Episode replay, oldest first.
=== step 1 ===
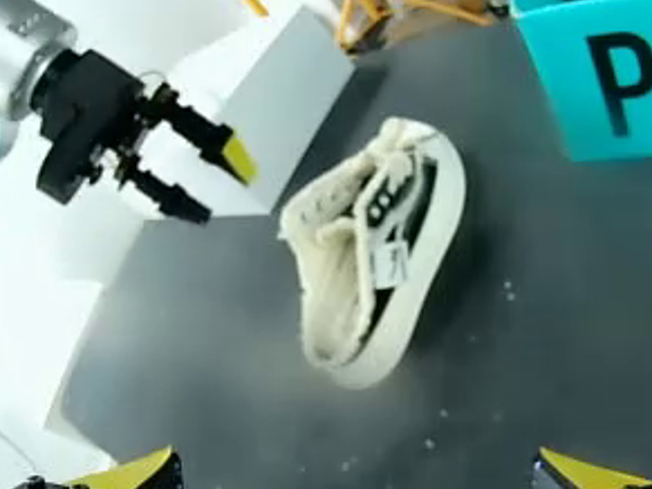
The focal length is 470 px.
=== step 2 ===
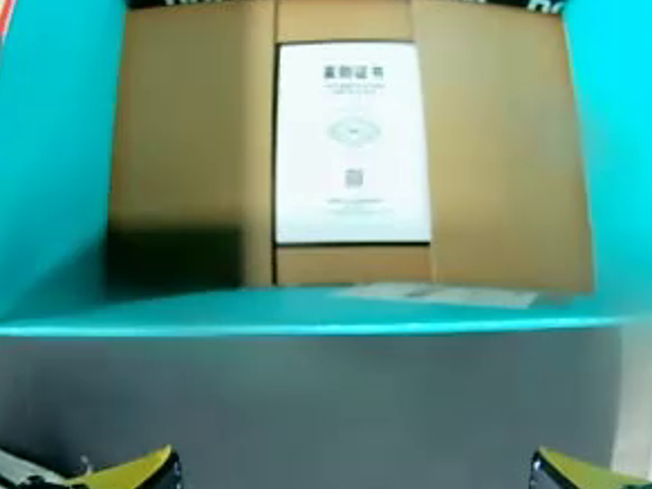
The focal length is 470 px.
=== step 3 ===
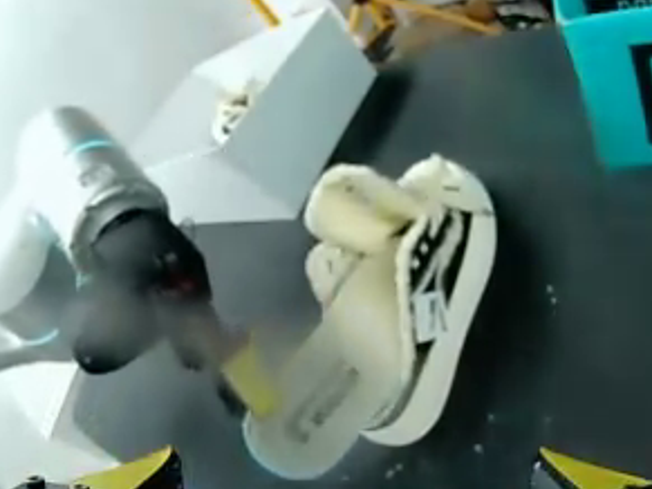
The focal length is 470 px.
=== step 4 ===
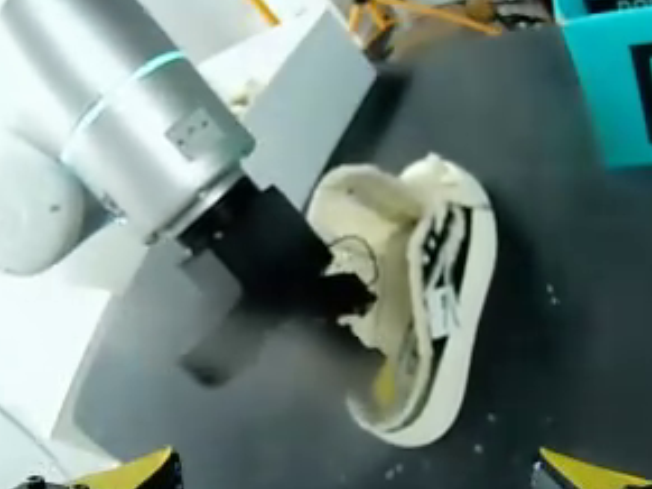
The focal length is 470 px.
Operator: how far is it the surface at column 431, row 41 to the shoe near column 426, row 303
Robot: About 210.5 cm.
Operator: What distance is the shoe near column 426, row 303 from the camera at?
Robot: That's 33.4 cm.
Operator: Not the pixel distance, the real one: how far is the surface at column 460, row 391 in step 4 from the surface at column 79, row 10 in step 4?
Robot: Around 35.5 cm.
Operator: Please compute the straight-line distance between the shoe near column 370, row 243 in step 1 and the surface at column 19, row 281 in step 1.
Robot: It comes to 153.6 cm.
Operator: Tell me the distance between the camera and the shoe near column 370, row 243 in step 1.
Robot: It's roughly 36.0 cm from the lens.
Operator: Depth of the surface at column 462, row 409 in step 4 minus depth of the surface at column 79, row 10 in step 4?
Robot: Estimated 11.2 cm.
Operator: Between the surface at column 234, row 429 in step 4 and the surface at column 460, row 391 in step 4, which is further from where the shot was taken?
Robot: I think the surface at column 234, row 429 in step 4.
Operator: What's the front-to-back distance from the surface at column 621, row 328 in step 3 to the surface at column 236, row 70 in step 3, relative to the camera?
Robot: About 54.4 cm further away.
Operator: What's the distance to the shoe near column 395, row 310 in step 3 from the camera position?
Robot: 32.8 cm.
